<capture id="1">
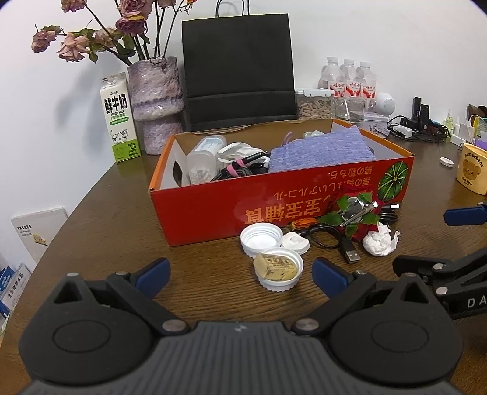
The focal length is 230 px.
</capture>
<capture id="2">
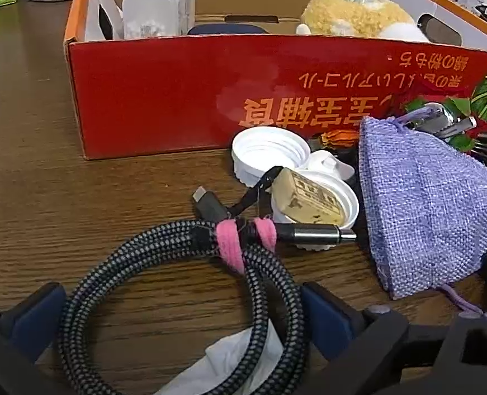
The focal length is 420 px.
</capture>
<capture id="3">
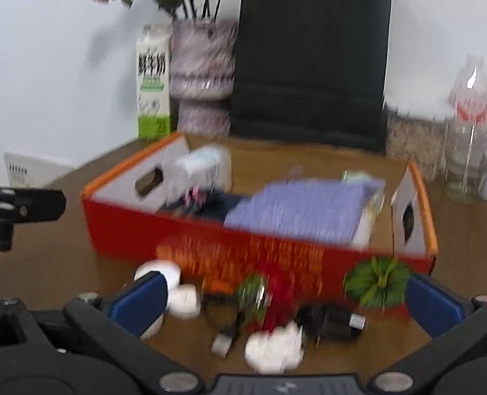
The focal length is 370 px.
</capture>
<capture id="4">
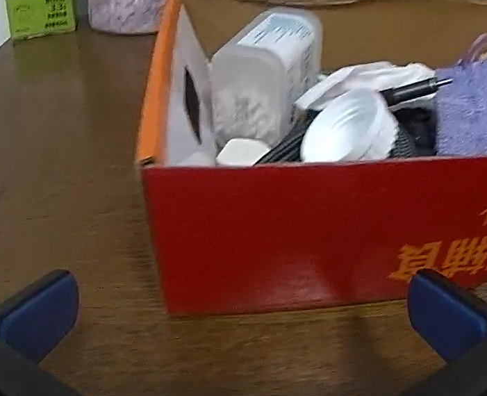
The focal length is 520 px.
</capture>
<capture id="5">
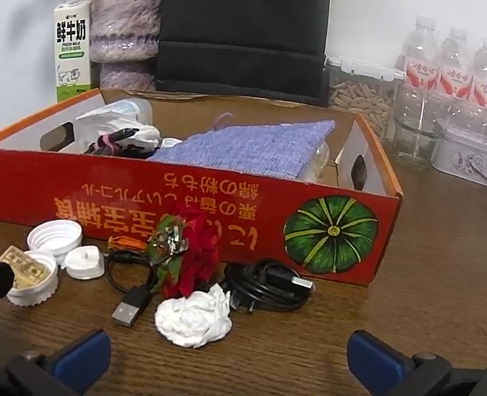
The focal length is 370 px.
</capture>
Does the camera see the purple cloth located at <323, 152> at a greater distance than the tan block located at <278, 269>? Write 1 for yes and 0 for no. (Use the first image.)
1
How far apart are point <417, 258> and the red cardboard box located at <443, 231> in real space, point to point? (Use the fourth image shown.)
1.5 centimetres
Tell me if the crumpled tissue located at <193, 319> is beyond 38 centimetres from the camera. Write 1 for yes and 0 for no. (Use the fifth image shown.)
0
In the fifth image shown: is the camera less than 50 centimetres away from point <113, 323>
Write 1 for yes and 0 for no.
1
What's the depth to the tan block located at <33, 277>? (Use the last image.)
19.5 centimetres
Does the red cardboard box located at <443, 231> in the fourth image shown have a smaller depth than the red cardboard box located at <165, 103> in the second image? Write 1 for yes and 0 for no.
1
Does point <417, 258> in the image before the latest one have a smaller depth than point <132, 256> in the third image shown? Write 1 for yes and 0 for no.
1
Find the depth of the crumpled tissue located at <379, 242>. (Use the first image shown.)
19.5 centimetres
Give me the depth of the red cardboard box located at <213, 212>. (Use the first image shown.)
22.1 centimetres
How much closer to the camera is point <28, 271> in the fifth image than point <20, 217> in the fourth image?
5.6 centimetres
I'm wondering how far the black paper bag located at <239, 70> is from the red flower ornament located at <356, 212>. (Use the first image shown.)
42.2 centimetres
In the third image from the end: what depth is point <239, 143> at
50.8 centimetres
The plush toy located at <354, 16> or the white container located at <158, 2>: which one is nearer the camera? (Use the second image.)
the white container
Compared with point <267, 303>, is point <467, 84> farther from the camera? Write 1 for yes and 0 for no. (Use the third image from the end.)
1
